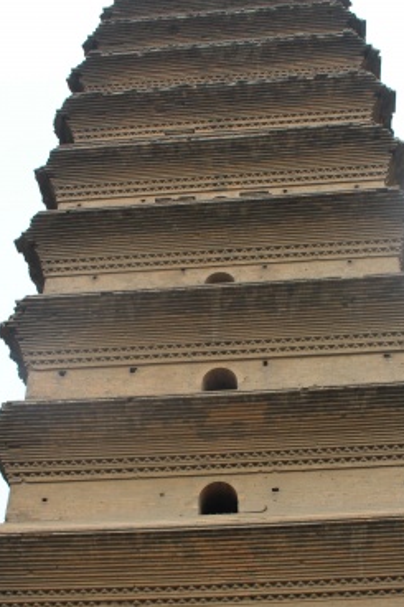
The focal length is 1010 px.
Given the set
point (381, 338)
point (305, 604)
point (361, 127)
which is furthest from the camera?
point (361, 127)

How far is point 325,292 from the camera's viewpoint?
12740 mm

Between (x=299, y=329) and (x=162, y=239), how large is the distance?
2.56 meters

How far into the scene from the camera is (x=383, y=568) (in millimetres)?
10399

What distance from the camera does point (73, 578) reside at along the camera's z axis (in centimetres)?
1075

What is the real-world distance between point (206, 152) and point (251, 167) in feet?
2.32

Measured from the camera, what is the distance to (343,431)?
11512 mm

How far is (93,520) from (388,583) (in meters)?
3.35

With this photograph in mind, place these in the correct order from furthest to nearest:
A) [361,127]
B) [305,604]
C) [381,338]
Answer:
[361,127] > [381,338] > [305,604]

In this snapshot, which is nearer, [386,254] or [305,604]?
[305,604]

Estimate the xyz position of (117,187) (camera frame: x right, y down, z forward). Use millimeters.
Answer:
(-1251, -1727, 15199)

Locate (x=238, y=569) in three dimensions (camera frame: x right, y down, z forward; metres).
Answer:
(0.38, 2.81, 10.55)

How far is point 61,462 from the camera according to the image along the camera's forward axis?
38.8 feet

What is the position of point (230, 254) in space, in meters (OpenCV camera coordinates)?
(0.39, -0.67, 13.92)

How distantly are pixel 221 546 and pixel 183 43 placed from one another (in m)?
10.1

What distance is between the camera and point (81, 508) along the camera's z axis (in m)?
11.5

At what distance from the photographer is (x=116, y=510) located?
11398 millimetres

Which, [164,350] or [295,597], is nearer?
[295,597]

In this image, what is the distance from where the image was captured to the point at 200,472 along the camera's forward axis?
11581 millimetres

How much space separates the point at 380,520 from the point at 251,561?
1.42m

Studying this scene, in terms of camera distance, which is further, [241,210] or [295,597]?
[241,210]

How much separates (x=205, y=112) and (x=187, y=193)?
1.87m

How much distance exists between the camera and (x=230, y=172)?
15.1m
